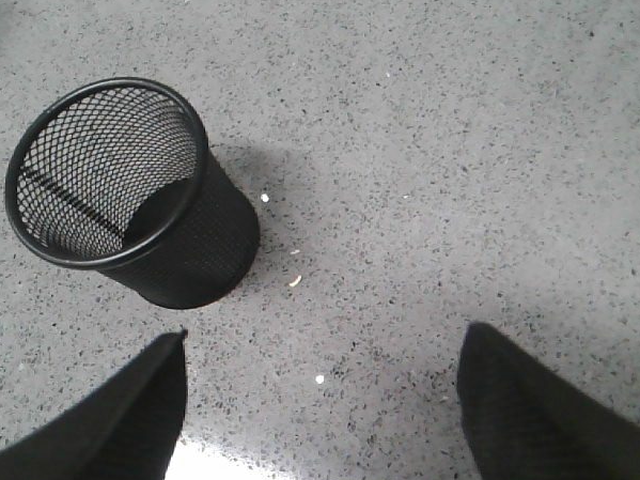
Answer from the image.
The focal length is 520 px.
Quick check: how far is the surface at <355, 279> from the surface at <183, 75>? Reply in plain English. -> Approximately 18.6 centimetres.
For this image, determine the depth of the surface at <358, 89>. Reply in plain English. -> I'd estimate 33.1 centimetres.
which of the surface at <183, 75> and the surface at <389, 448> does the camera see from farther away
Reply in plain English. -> The more distant is the surface at <183, 75>.
